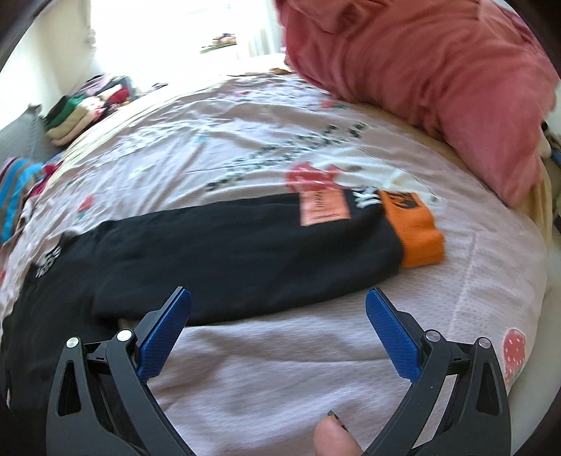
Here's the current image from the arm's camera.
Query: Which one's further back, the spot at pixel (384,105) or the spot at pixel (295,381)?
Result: spot at pixel (384,105)
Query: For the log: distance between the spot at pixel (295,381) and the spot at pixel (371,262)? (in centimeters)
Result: 10
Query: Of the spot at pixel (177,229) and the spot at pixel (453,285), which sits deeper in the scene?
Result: spot at pixel (177,229)
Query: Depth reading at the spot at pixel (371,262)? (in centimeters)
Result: 14
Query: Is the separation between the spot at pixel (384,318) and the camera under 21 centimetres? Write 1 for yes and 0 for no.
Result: 1
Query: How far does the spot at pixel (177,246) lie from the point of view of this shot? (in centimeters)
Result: 19
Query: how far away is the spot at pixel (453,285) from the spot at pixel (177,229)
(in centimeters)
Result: 26
